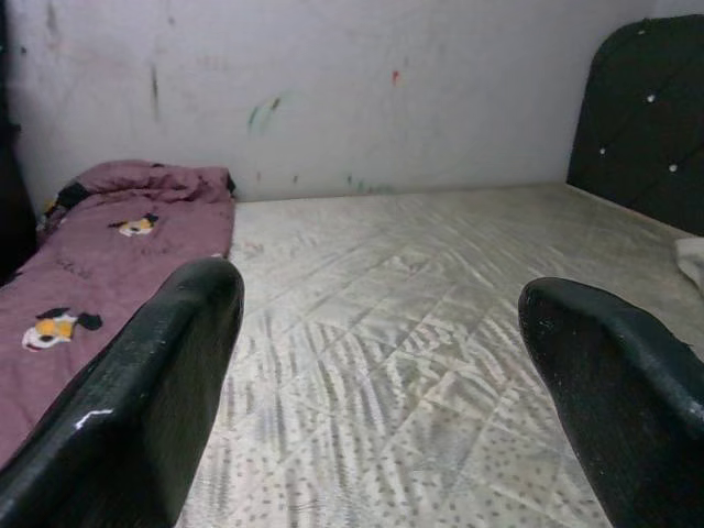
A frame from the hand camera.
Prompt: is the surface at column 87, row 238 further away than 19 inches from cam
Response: yes

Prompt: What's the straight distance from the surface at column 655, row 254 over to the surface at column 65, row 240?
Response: 56.5 inches

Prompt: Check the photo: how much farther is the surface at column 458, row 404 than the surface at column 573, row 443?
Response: 21.3 inches

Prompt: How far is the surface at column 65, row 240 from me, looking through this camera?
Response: 41.1 inches

